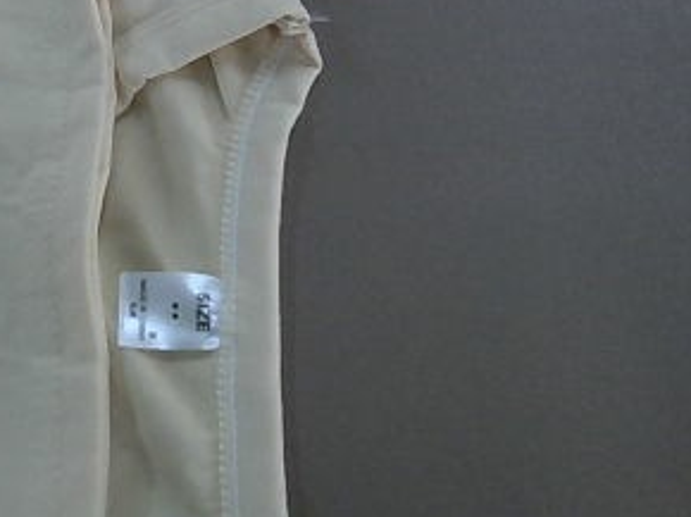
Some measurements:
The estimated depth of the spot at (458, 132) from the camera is 297 mm.
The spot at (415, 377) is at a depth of 276 mm.
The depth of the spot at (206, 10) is 300 mm.
